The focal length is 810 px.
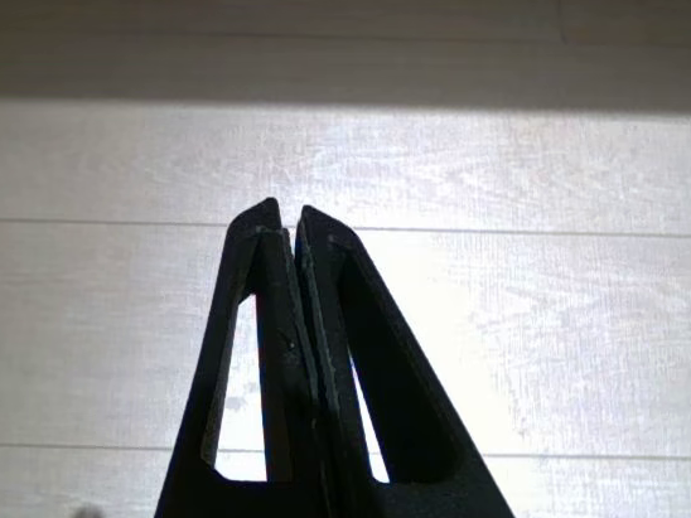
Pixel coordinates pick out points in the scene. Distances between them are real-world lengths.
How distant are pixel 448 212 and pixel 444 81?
0.132m

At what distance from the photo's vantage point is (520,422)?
0.704 metres

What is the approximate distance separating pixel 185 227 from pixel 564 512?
39.2cm

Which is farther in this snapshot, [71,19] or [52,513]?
[71,19]

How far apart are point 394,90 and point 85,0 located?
0.308 meters

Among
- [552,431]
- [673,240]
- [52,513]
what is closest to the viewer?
[52,513]

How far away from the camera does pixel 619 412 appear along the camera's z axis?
2.365ft

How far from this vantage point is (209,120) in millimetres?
743

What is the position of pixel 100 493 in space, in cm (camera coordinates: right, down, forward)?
(-19.6, 18.7, 63.3)

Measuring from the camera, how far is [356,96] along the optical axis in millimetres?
772

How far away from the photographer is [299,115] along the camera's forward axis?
29.82 inches

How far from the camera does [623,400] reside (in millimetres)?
724

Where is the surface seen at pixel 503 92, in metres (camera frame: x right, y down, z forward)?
(0.145, -0.157, 0.795)

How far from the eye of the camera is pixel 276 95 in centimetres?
76.0

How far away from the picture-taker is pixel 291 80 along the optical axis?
0.767m

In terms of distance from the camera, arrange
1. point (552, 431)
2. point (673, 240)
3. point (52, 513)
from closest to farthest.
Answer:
point (52, 513) < point (552, 431) < point (673, 240)

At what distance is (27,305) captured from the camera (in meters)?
0.667

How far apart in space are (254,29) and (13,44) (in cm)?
22.9

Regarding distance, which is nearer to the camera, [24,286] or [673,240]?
[24,286]

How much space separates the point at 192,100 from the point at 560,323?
383 millimetres

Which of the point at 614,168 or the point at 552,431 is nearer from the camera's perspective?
the point at 552,431

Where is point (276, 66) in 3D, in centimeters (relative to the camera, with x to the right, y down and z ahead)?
(-6.6, -18.3, 76.9)

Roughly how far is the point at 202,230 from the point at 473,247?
0.787ft
